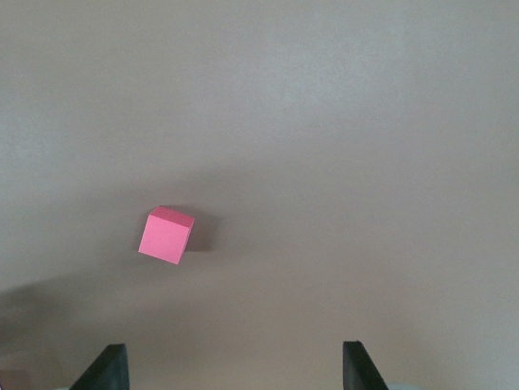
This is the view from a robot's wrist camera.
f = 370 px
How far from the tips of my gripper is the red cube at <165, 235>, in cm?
37.2
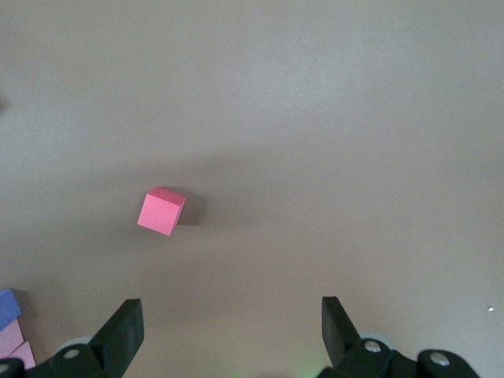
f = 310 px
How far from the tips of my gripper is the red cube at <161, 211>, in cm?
38.4
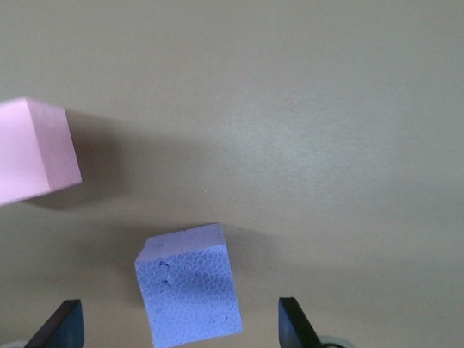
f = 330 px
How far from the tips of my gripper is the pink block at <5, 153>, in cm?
13.9
